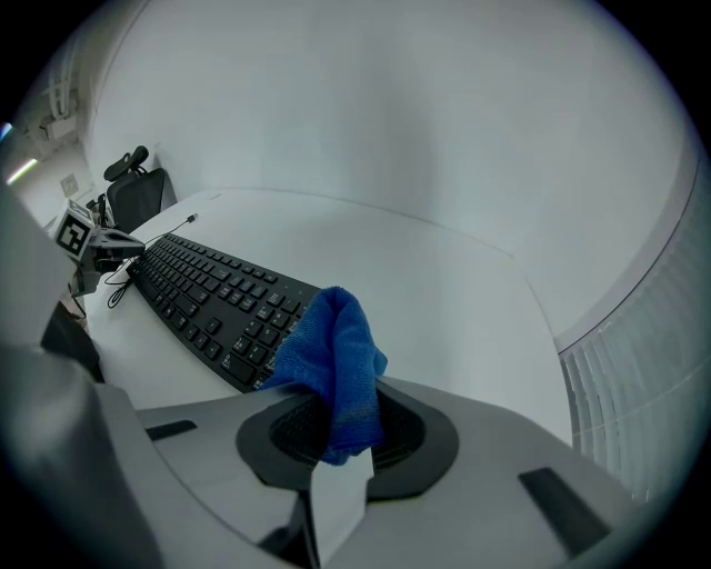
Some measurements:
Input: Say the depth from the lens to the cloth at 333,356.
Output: About 9.5 centimeters
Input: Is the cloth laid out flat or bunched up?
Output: The cloth is bunched up and folded over in the gripper.
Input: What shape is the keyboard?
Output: A long, thin rectangle
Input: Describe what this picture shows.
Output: A gripper holds a blue cloth at the end of a black keyboard on a white table, with another gripper bearing a black-and-white square marker and a black chair off to the left.
